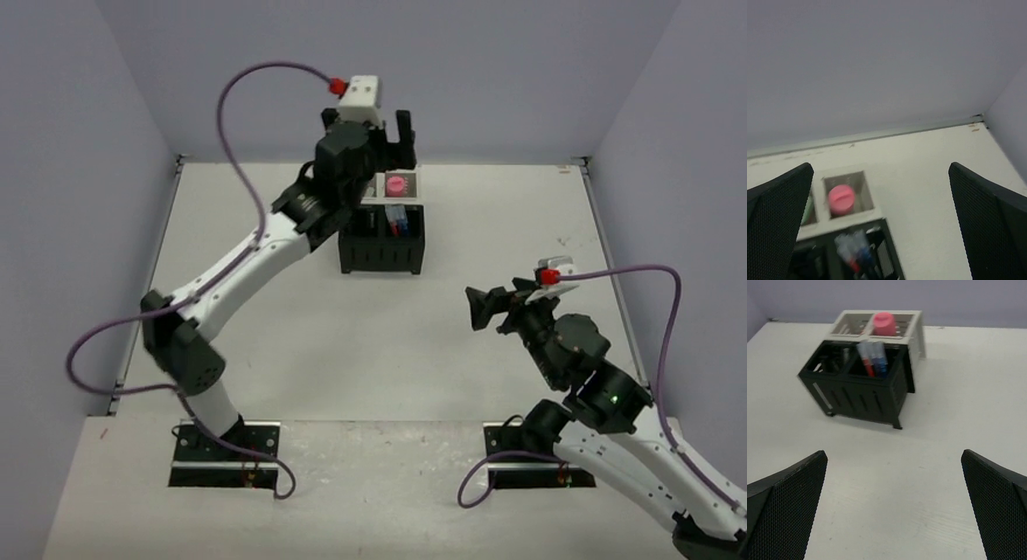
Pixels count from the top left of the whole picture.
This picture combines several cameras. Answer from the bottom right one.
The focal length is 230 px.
the pink stubby highlighter @ <884, 323> width: 4.5 centimetres
est. distance the light-grey trays @ <912, 332> to the pink stubby highlighter @ <884, 323>: 5.7 centimetres
camera range to the light-grey trays @ <912, 332>: 44.7 centimetres
